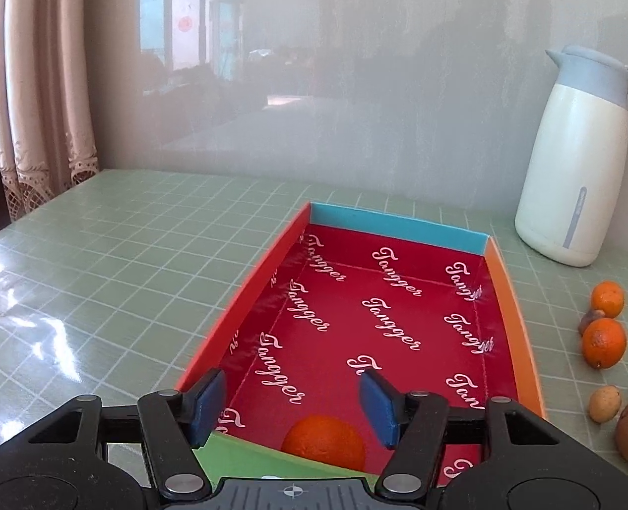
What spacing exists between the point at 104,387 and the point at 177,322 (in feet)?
0.260

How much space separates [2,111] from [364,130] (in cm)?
64.7

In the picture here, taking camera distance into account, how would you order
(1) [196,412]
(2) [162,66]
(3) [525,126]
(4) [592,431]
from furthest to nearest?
(2) [162,66] > (3) [525,126] > (4) [592,431] > (1) [196,412]

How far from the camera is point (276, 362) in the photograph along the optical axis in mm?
238

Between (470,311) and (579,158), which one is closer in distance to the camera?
(470,311)

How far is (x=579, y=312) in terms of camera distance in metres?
0.305

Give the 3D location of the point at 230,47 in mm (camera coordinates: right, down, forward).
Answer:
(-124, -328, 506)

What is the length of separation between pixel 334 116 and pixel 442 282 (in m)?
0.309

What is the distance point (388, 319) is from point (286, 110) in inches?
15.03

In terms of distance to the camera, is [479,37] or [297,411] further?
[479,37]

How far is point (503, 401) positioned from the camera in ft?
0.291

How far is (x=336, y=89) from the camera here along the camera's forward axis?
50.2 cm

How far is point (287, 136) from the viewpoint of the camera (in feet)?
1.807

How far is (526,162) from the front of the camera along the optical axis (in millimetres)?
469

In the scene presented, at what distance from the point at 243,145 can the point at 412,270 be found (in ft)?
1.208

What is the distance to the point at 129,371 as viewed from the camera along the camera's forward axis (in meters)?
0.217

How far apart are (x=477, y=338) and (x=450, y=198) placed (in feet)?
1.009

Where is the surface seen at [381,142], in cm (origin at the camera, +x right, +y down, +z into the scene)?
(9.9, -16.5, 51.9)

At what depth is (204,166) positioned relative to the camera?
1.990 ft

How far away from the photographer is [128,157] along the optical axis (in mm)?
636

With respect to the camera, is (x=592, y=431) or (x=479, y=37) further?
(x=479, y=37)

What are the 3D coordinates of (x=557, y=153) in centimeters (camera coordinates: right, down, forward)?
(28.3, -12.4, 35.3)

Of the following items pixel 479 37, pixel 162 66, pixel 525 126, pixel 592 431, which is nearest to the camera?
pixel 592 431
